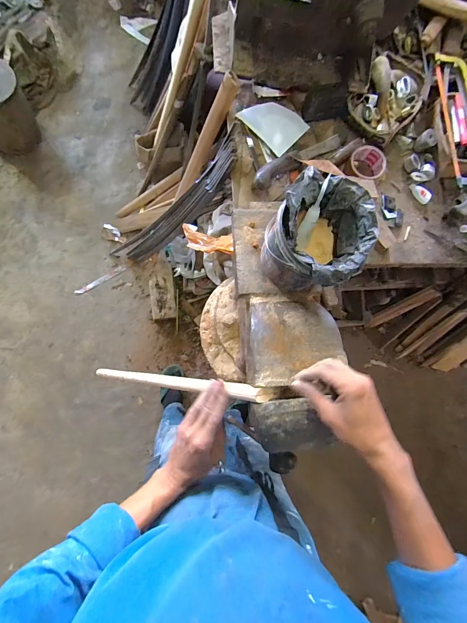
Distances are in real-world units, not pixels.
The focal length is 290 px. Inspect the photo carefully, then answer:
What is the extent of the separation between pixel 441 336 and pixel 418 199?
89.5cm

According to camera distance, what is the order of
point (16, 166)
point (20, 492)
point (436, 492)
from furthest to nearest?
1. point (436, 492)
2. point (16, 166)
3. point (20, 492)

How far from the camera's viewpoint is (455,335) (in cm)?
136.3

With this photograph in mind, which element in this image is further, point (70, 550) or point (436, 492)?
point (436, 492)

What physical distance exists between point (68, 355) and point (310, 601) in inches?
47.90

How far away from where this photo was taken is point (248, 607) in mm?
258

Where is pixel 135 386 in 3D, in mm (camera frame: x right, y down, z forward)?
(-437, 336, 1298)

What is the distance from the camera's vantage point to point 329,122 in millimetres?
746

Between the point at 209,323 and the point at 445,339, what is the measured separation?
1304 mm

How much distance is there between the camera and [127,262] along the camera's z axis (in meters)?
1.32

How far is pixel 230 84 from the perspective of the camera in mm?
632

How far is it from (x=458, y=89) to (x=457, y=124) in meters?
0.10

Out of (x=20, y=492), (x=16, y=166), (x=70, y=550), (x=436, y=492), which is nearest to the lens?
(x=70, y=550)

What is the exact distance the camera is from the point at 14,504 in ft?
3.79

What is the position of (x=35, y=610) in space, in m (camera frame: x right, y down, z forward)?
(-0.190, 0.286, 0.279)

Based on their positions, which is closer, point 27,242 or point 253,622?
point 253,622

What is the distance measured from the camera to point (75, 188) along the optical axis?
134.0 cm

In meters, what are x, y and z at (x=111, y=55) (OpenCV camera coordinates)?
(-0.635, -1.335, 1.518)

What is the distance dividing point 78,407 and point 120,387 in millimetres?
181

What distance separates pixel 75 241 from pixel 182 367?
73.9cm

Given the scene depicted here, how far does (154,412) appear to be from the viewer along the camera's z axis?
4.273ft

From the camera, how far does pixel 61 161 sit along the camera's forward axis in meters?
1.30

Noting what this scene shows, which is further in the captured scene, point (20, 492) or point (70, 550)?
point (20, 492)
